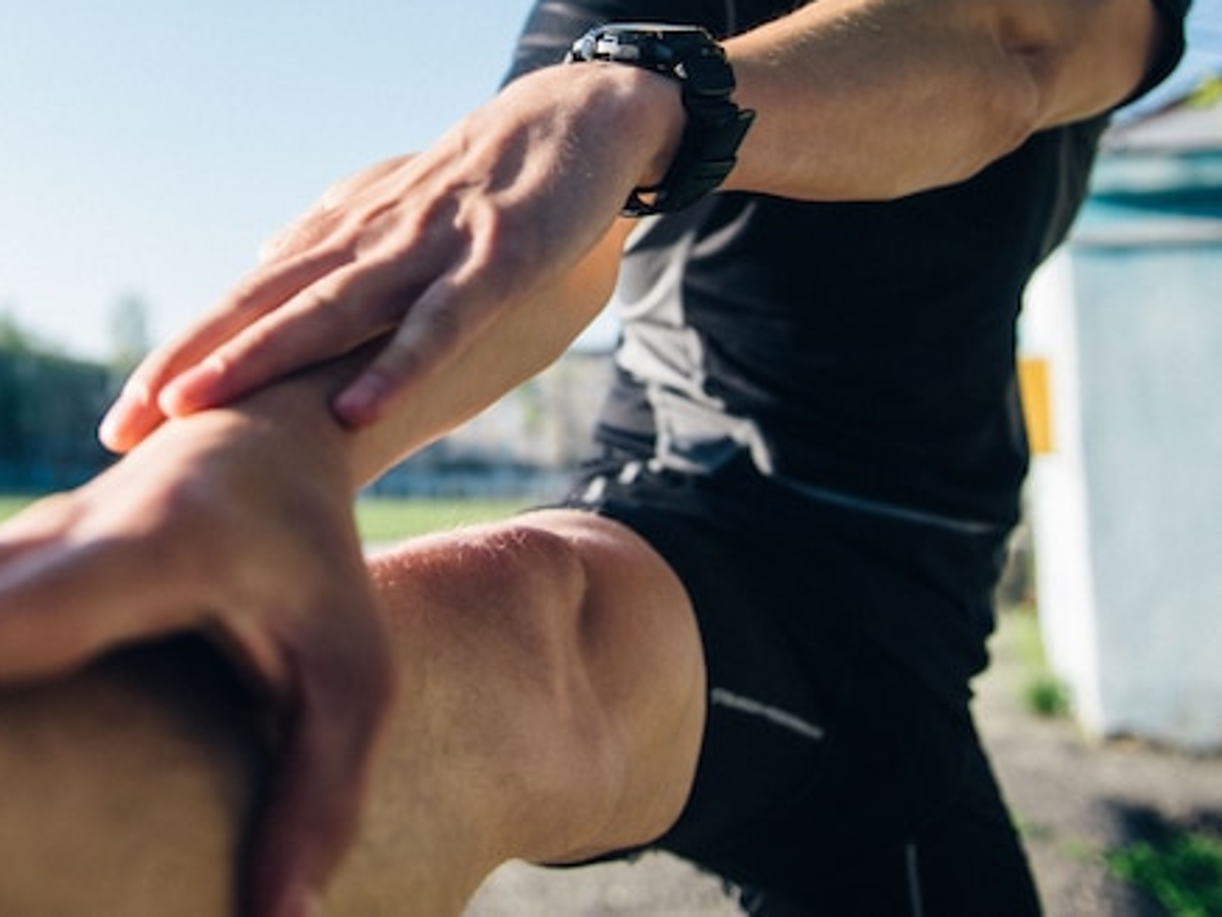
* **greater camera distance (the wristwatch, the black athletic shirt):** black athletic shirt
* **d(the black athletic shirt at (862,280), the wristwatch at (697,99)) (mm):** 326
